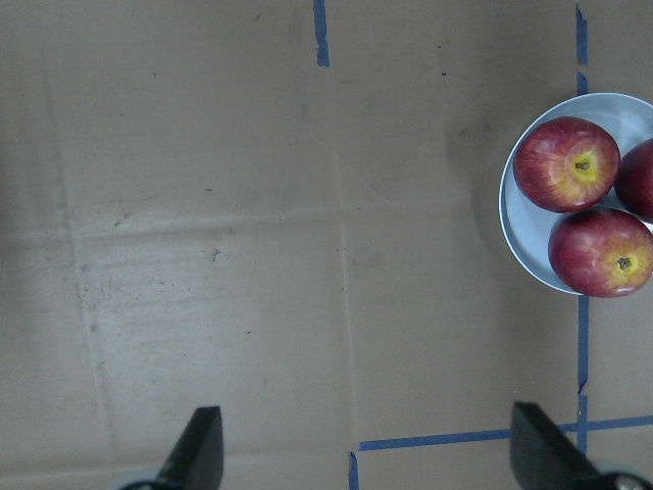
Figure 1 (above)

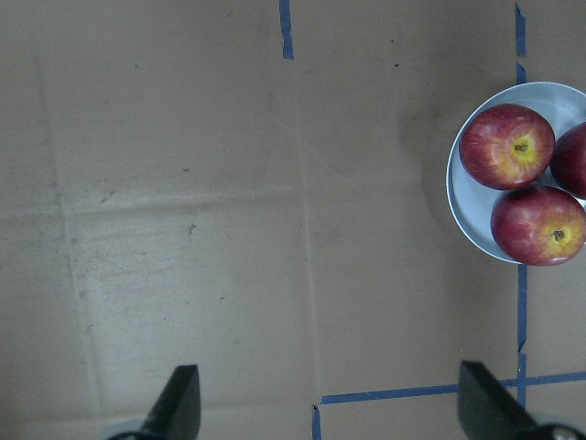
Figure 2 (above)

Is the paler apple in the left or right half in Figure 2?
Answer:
Right.
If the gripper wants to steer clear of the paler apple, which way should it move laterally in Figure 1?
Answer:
Left.
